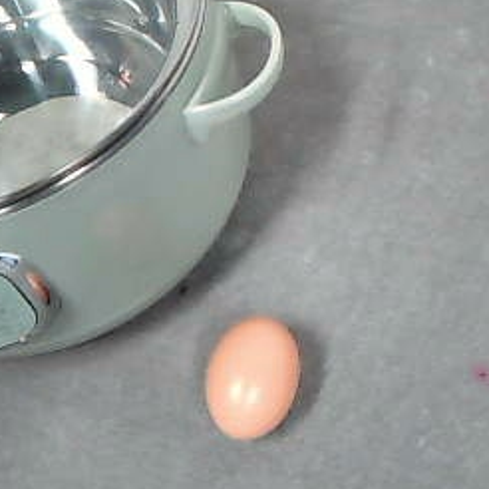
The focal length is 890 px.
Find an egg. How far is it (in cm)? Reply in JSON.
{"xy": [255, 364], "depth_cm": 40.8}
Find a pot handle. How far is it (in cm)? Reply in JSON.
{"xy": [201, 116], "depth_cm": 39.7}
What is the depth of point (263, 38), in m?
0.586
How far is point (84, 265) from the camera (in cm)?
39.9
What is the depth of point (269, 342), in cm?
41.6
